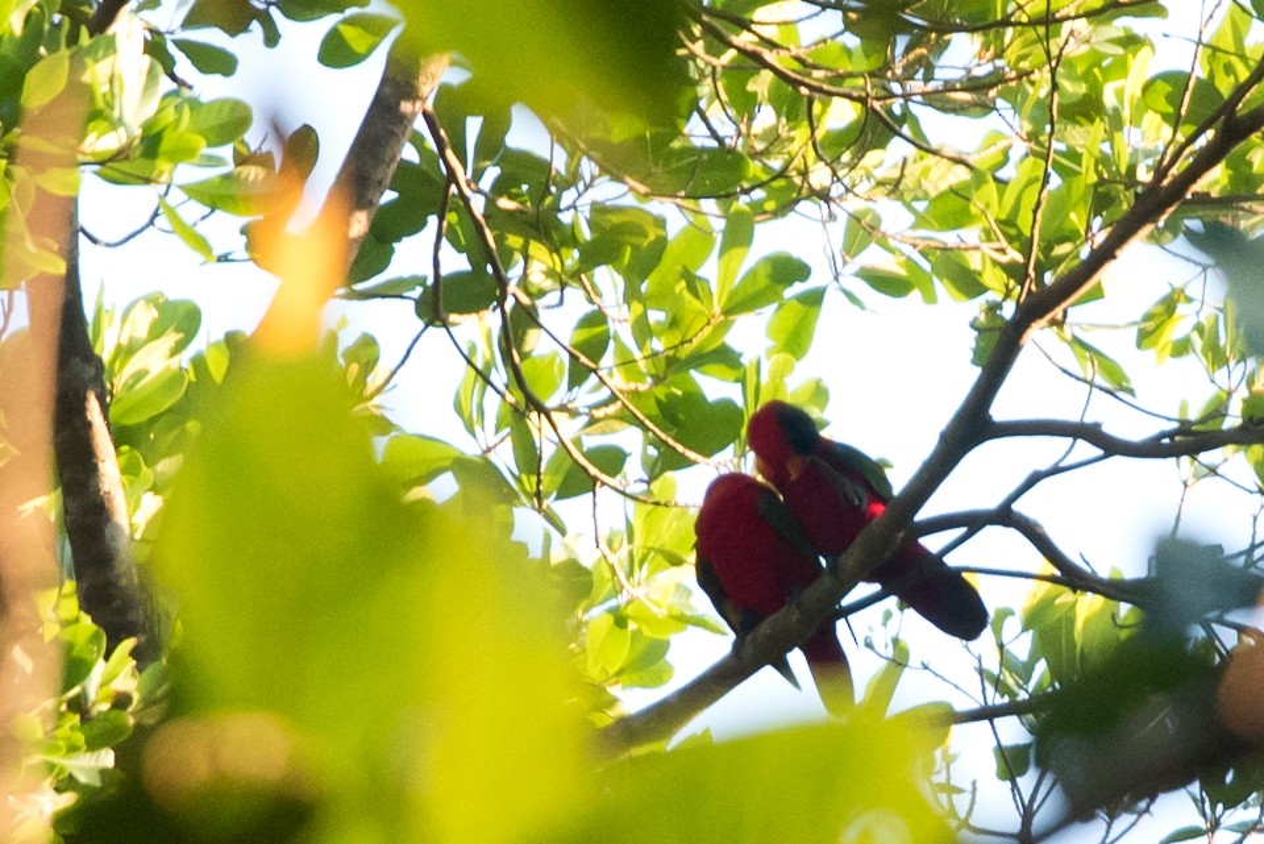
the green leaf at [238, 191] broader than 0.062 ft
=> yes
